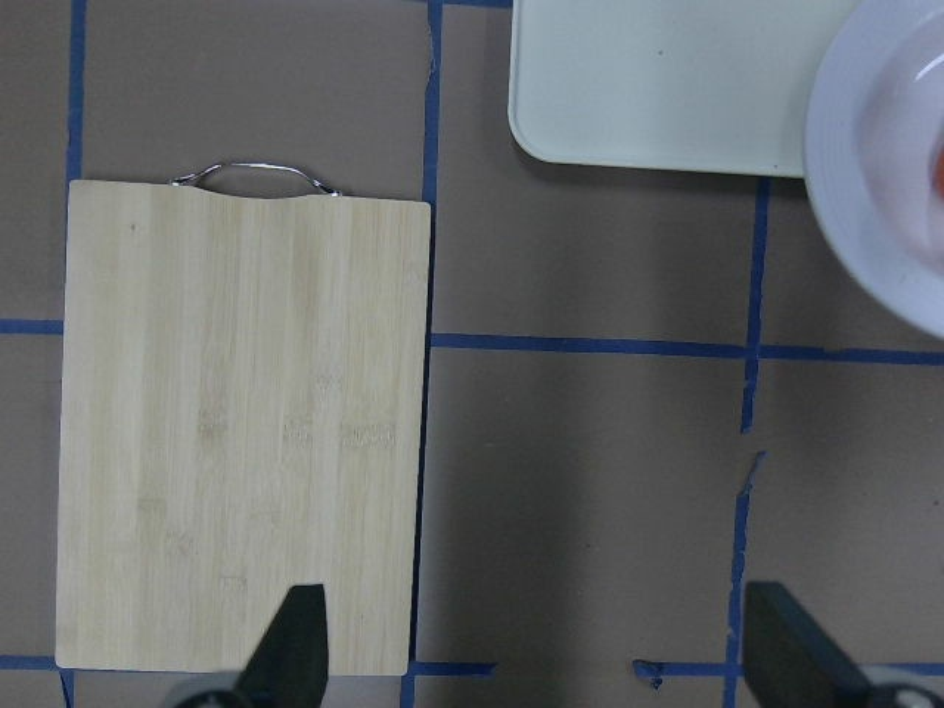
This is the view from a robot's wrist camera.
How far left or right should I steer the arm to line up with the round plate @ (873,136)? In millimeters, please. Don't use digits.
Two hundred forty-four millimetres right
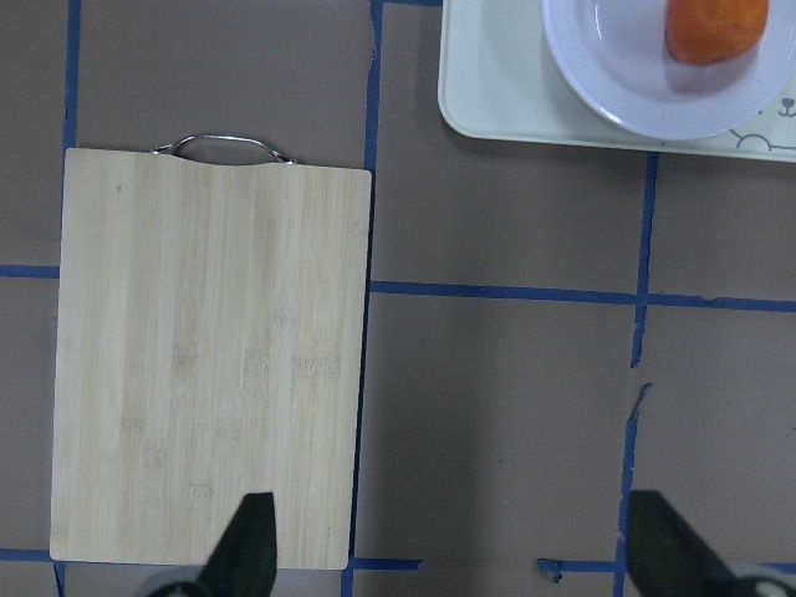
How far left or right should I steer the arm to line up with the round plate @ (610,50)? In millimeters, please. Don't use digits.
One hundred sixty-three millimetres right
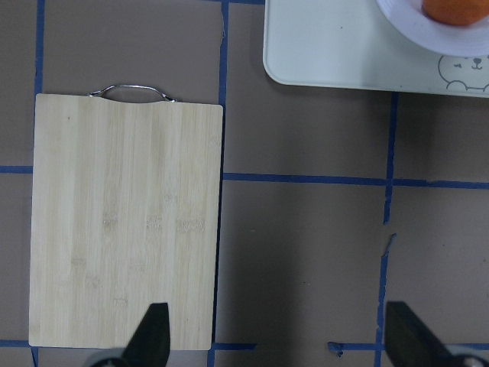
How far left or right should I steer the arm to line up with the orange? In millimeters, please. Don't use digits.
Two hundred thirty-three millimetres right
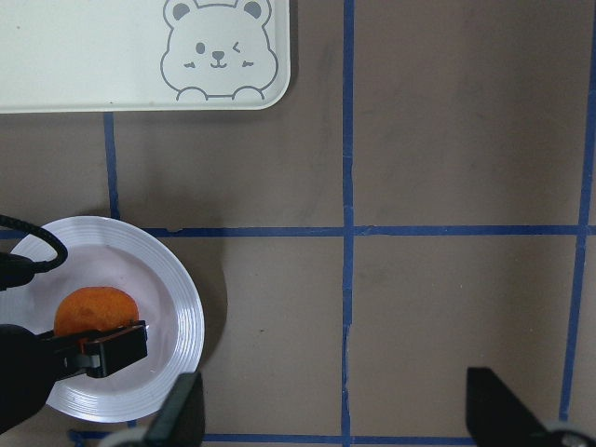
How far left or right should I steer the arm to line up with the orange? In millimeters, please. Don't use digits.
Two hundred seven millimetres left
